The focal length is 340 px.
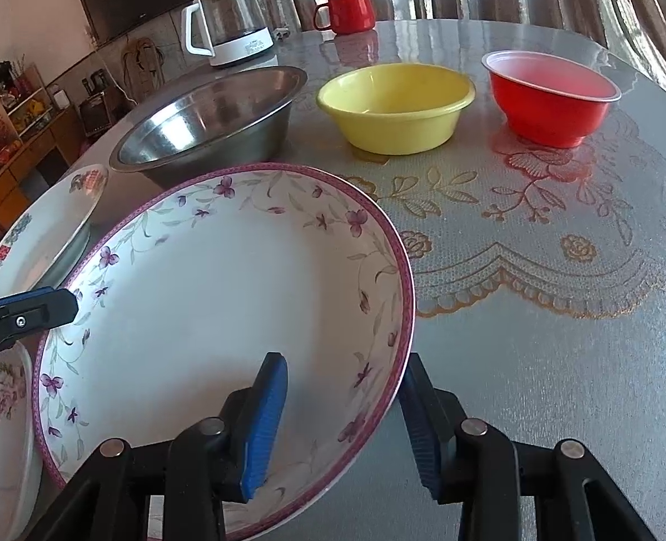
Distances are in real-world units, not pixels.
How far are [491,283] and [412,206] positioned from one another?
68 mm

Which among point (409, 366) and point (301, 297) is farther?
point (301, 297)

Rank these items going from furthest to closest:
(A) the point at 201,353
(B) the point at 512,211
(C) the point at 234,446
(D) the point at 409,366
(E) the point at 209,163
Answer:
(E) the point at 209,163, (B) the point at 512,211, (A) the point at 201,353, (D) the point at 409,366, (C) the point at 234,446

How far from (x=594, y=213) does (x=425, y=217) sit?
0.11 meters

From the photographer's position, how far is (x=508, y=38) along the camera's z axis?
1.414ft

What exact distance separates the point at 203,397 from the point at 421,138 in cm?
19.6

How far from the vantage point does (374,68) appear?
9.85 inches

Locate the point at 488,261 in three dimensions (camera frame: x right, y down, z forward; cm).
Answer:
(7.7, -0.5, 15.8)

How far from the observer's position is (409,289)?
118 mm

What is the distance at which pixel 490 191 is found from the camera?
19.0 centimetres

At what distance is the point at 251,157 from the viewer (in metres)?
0.22

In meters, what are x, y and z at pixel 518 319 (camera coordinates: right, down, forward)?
(0.082, 0.022, 0.135)

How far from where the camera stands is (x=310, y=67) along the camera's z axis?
42.3cm

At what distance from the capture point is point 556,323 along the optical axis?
0.13m

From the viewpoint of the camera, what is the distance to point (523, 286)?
144 millimetres

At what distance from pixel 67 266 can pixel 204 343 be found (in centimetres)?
16.4

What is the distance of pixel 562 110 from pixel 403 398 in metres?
0.21

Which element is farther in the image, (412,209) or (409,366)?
(412,209)

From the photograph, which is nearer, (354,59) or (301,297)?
(301,297)

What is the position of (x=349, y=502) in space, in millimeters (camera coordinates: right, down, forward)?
(6, 83, 102)

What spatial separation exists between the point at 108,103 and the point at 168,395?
2650 mm

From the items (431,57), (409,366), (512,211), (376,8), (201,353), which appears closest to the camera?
(409,366)

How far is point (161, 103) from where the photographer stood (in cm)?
50.9
